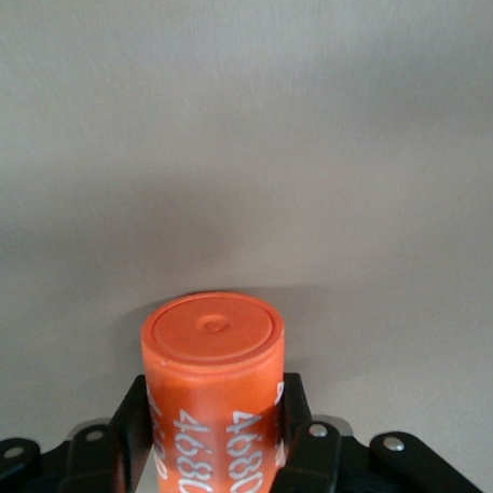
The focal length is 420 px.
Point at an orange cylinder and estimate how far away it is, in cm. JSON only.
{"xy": [211, 346], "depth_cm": 12.3}
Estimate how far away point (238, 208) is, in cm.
14.8
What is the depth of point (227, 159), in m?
0.14
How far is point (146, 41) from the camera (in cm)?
12.7
